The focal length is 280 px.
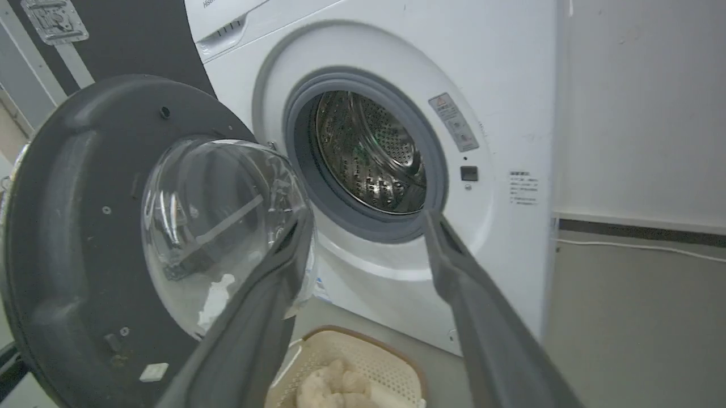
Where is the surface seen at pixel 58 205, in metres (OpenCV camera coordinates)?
(-0.245, 0.004, 0.214)

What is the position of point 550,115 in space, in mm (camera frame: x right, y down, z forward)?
(189, -86, 275)

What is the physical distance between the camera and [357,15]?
0.331 m

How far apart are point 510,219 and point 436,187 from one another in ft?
0.357

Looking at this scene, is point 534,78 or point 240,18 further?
point 240,18

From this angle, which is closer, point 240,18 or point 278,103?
point 240,18

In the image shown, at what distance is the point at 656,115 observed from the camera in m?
0.604

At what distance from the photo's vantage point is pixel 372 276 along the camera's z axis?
0.623 meters

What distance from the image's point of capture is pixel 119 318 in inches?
9.23

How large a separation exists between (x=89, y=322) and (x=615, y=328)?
2.910ft

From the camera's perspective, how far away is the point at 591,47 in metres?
0.605

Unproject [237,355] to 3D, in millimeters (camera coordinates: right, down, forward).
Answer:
(-28, 34, 61)

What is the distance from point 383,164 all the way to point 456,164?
48.2cm

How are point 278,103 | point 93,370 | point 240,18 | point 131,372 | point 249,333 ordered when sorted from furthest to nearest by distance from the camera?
point 278,103 → point 240,18 → point 131,372 → point 93,370 → point 249,333

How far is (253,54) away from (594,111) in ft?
2.561

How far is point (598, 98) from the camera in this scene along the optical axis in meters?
0.649

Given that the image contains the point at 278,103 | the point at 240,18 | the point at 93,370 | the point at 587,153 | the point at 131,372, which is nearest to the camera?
the point at 93,370

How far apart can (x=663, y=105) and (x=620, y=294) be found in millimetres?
451

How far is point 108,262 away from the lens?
0.772 feet

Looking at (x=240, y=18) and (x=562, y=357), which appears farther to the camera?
(x=562, y=357)

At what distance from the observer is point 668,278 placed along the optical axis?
0.645 m

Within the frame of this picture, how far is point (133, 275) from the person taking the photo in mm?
254

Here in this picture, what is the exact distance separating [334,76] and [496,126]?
24.1 cm
